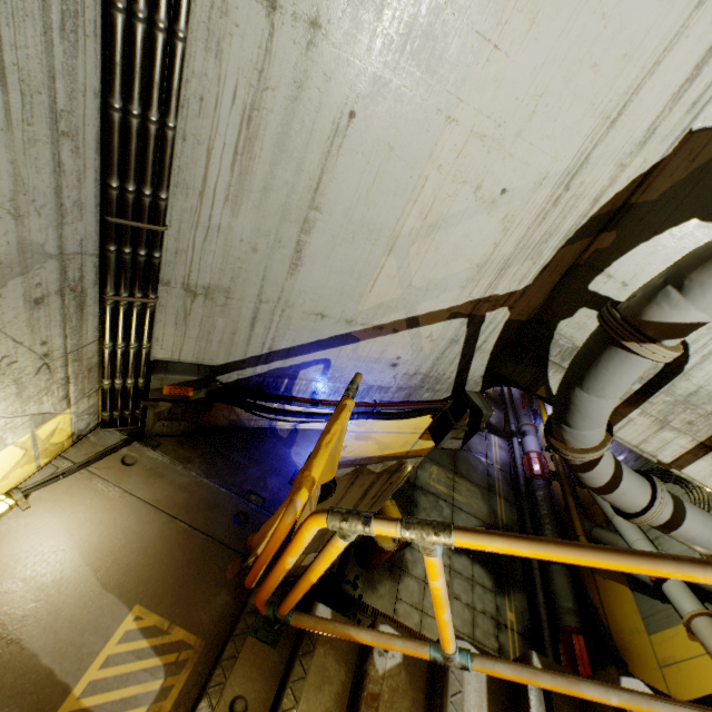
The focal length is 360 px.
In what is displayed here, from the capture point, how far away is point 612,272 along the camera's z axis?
3.64m

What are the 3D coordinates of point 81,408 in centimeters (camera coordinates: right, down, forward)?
(-223, 43, 290)

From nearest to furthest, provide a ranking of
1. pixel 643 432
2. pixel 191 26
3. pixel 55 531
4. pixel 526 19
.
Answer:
pixel 191 26 < pixel 526 19 < pixel 55 531 < pixel 643 432

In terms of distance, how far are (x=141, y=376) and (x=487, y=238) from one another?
3.20m

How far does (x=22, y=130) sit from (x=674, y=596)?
12.2 meters

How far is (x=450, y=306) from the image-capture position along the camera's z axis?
3.57 m

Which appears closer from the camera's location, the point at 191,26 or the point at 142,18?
the point at 142,18

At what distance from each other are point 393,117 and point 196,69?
1.15 meters

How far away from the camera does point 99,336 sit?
2668mm

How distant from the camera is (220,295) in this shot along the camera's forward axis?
277cm

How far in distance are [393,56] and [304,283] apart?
1.56 metres

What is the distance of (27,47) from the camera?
1.44m

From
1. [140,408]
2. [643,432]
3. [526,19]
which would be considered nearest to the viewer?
[526,19]

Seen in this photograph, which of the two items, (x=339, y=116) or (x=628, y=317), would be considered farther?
(x=628, y=317)

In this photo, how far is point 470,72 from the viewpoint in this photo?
7.35 feet

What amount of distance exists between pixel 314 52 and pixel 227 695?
12.1 ft

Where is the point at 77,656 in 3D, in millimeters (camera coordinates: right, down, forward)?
(-1665, 1798, 2127)

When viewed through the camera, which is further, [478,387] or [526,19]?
[478,387]

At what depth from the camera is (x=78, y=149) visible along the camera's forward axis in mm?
1830

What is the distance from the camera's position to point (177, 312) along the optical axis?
9.03 feet

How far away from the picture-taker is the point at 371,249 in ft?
9.45

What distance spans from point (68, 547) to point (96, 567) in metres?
0.25

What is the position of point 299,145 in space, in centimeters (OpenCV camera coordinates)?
(-35, -132, 223)
